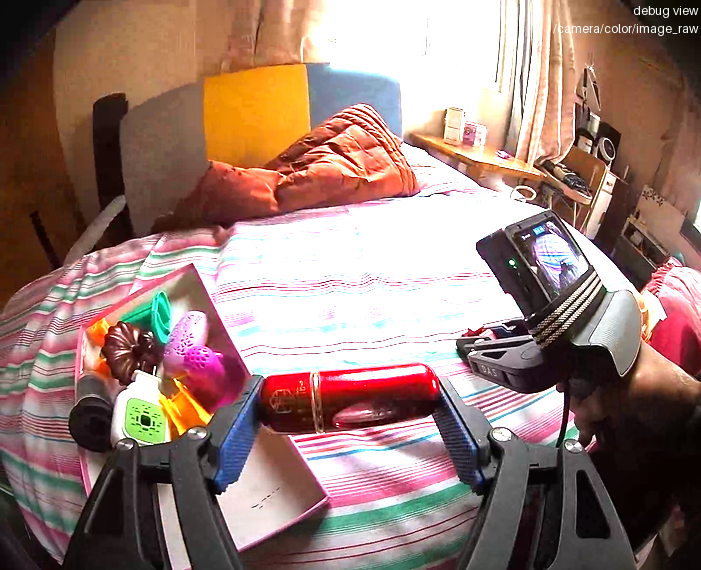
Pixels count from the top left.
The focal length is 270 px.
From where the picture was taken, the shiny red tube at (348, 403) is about 9.9 cm away.
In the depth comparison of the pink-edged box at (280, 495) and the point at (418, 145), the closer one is the pink-edged box at (280, 495).
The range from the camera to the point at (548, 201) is 130.6 cm.
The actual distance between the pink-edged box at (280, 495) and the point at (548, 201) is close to 196.3 cm.
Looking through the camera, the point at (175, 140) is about 66.9 cm away.
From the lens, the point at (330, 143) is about 53.6 cm away.
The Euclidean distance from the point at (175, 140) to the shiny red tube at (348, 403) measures 104.0 cm.
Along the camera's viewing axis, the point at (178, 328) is 22.0 cm out.
